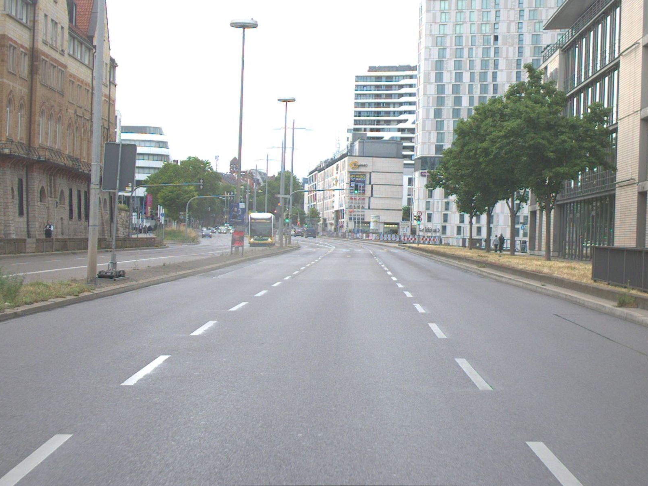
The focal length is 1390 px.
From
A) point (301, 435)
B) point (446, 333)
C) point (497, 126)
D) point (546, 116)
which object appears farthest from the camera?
point (497, 126)

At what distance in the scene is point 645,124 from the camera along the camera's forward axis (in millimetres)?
71362

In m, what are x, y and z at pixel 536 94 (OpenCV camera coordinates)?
(10.09, -7.00, 65.66)

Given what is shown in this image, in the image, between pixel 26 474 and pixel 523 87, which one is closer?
pixel 26 474

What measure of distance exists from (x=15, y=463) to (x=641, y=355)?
9.75m

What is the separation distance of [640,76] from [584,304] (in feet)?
160

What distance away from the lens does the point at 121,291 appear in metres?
30.7

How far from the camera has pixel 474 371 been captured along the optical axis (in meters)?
14.4

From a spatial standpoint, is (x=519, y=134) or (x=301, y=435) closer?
(x=301, y=435)

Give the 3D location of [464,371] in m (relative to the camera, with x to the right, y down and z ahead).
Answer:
(1.48, 1.35, 14.68)

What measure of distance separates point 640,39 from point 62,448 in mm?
68278

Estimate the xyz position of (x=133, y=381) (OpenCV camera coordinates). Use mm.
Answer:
(-1799, 1300, 13094)

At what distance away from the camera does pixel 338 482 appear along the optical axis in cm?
822

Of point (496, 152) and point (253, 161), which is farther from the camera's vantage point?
point (496, 152)

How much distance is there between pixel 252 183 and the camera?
7291 cm

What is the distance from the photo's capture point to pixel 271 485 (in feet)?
26.5

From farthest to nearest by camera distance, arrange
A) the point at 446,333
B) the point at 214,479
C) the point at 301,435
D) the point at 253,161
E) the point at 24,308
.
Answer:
the point at 253,161 → the point at 24,308 → the point at 446,333 → the point at 301,435 → the point at 214,479

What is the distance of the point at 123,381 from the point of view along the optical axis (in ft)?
43.1

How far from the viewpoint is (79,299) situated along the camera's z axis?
86.5 feet

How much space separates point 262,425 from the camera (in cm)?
1027

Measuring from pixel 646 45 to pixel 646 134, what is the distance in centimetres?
468

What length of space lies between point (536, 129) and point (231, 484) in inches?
2231

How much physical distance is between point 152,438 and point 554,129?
57.5m
